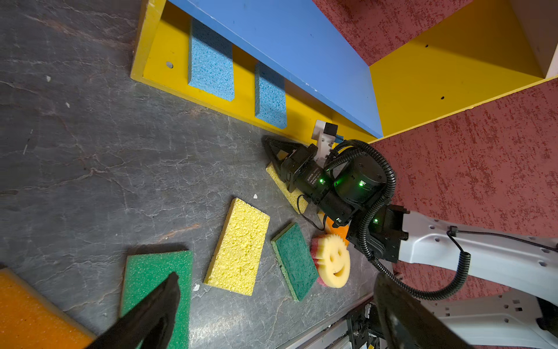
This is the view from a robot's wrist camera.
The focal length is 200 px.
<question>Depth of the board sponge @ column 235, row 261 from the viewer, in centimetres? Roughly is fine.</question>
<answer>29 centimetres, roughly.</answer>
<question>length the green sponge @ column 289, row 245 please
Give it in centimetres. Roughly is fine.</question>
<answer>About 12 centimetres.</answer>
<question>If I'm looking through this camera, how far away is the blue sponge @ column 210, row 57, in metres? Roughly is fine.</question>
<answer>Roughly 0.33 metres from the viewpoint.</answer>
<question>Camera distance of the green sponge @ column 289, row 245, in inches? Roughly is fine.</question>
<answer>Roughly 14 inches from the viewpoint.</answer>
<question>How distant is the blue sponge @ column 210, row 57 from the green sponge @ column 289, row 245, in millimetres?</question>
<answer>~339 millimetres</answer>
